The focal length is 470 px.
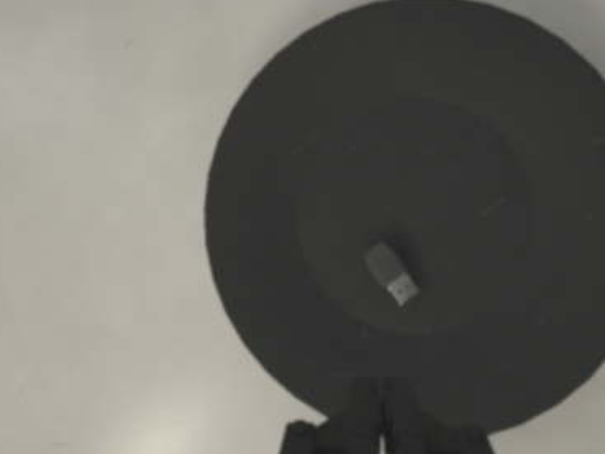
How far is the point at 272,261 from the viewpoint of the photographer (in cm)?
26.7

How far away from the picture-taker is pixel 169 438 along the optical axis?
0.990 feet

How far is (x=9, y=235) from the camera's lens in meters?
0.334

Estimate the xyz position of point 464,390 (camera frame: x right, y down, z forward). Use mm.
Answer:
(80, 81, 233)

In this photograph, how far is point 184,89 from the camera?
291mm

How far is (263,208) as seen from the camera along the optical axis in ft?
0.875

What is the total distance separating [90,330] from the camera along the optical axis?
1.038 feet

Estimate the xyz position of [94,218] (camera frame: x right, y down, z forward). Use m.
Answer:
(-0.132, -0.006, 0.313)

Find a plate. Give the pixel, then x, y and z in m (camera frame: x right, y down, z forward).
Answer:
(453, 190), at (0.079, -0.019, 0.241)

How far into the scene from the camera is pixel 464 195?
0.785 feet

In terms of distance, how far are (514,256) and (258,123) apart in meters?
0.152

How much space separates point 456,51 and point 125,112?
0.671ft

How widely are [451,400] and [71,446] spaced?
0.796 ft

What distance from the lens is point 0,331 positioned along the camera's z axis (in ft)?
1.108

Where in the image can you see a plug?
(391, 271)
